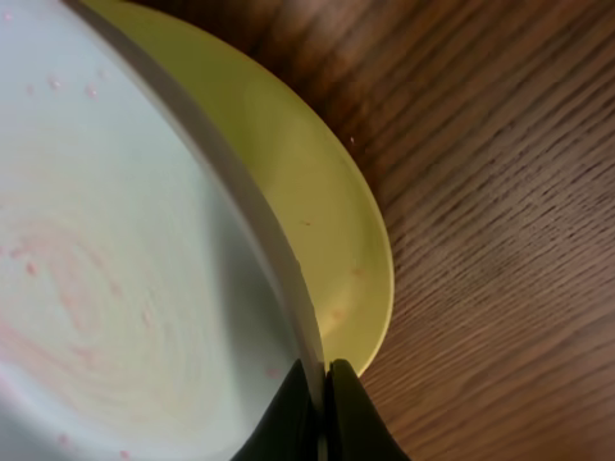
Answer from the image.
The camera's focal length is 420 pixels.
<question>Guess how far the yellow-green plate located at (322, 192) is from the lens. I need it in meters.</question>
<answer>The camera is 0.136 m from the yellow-green plate located at (322, 192).</answer>
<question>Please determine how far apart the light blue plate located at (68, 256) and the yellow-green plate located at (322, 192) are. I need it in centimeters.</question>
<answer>Estimated: 7.7 cm.</answer>
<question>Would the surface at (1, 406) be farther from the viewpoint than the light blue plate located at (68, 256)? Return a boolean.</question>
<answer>true</answer>
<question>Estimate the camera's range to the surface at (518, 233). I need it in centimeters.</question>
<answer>Around 14.0 cm.</answer>
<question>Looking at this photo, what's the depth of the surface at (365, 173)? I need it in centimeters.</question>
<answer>Somewhere near 13.7 cm.</answer>
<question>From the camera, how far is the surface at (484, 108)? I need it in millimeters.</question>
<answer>120 mm or so.</answer>
